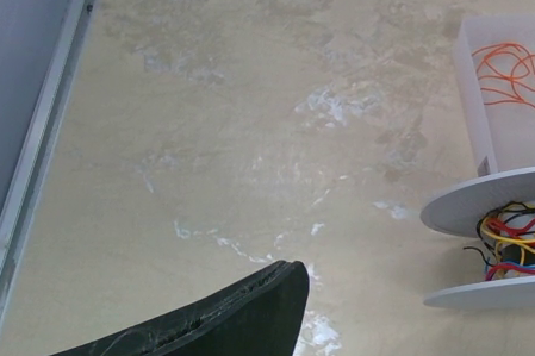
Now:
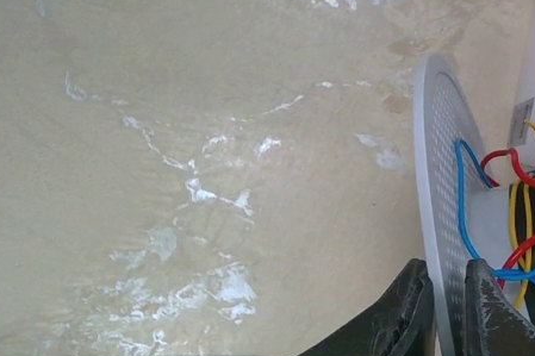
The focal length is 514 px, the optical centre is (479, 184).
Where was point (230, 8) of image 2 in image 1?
[267, 150]
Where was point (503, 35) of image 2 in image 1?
[448, 109]
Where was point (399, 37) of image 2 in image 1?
[381, 132]
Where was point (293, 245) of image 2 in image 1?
[354, 291]
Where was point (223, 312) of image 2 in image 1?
[319, 353]
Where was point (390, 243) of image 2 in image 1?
[422, 268]
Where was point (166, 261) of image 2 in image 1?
hidden
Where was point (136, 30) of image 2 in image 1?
[211, 182]
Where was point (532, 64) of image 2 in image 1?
[473, 120]
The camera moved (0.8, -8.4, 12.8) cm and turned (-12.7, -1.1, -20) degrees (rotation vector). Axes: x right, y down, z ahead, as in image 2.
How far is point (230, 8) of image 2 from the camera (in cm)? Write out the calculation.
Match in image 1: (267, 150)
Lens distortion: small
With the camera's turn undone = (267, 150) rotated by (12.7, 1.1, 20) degrees = (313, -39)
Parallax in x = 313 - 230 = 83 px
Pixels from centre = 313 - 479 = -166 px
Depth = (focal length * move right - pixels from centre * move ahead) / parallax = (514 * 0.8 - (-166) * 12.8) / 83 = (411.2 - (-2124.8)) / 83 = 2536 / 83 = 30.6 cm
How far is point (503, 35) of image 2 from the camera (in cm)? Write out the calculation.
Match in image 1: (448, 109)
Lens distortion: small
With the camera's turn undone = (448, 109) rotated by (12.7, 1.1, 20) degrees = (506, -16)
Parallax in y = -16 - 35 = -51 px
Pixels from centre = -16 - 184 = -200 px
Depth = (focal length * move down - pixels from centre * move ahead) / parallax = (514 * (-8.4) - (-200) * 12.8) / (-51) = (-4317.6 - (-2560)) / (-51) = -1757.6 / (-51) = 34.5 cm
